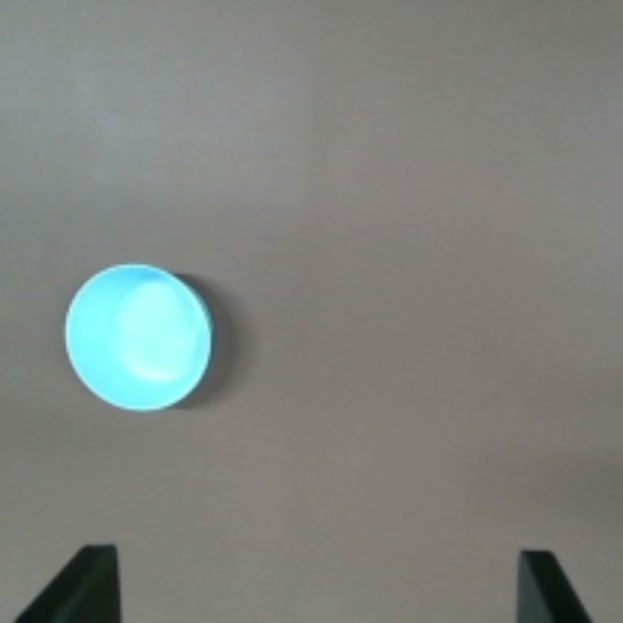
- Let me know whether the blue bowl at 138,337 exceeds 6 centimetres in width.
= yes
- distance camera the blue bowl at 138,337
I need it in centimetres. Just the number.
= 58.1
